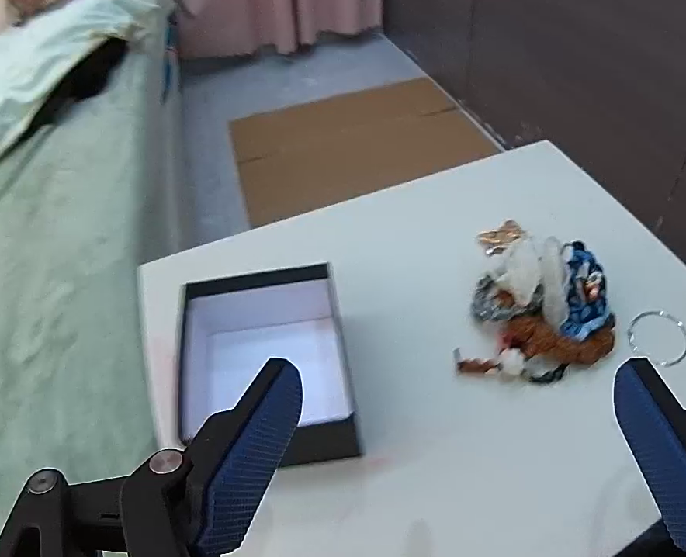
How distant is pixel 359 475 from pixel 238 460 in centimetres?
20.9

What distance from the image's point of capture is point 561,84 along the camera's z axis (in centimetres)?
86.1

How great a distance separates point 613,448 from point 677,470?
9.06 inches

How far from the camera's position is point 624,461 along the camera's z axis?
0.248 metres

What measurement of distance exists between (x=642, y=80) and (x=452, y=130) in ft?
2.080

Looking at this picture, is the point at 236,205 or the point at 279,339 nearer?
the point at 279,339

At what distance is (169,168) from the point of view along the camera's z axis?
81.9 cm

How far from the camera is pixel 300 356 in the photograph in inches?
13.12

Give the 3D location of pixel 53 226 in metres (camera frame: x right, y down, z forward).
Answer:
(-0.331, -0.047, 0.465)

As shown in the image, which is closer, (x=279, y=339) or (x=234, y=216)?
(x=279, y=339)

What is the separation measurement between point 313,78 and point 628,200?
1120 mm

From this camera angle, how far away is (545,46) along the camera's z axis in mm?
861

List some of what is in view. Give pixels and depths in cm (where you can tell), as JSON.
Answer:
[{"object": "black open box", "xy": [265, 355]}, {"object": "white bench", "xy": [452, 510], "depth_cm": 25.2}, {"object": "thin silver hoop", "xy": [659, 337]}]

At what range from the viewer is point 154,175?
0.624 meters

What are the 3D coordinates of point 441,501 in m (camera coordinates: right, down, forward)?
(0.051, 0.133, 0.257)

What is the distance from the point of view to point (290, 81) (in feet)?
5.034

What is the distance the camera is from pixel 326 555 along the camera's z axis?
0.798 ft
